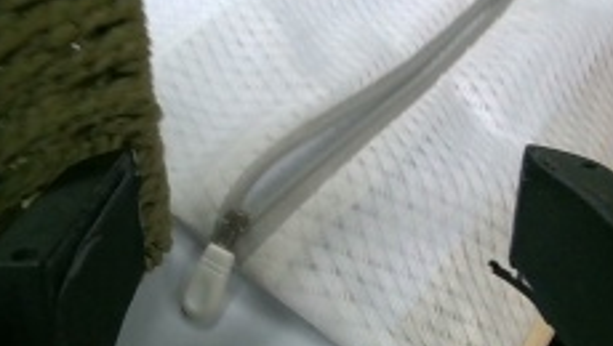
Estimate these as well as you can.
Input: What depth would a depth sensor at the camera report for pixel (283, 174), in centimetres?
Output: 18.4 cm
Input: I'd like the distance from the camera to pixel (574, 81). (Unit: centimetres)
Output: 23.3 cm
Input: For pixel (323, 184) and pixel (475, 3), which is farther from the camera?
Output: pixel (475, 3)
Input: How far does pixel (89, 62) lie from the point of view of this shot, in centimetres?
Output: 9.1 cm
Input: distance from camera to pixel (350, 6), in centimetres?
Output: 23.8 cm
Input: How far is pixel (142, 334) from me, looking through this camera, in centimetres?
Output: 14.7 cm
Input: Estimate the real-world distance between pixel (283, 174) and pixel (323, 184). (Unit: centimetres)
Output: 1.3 cm
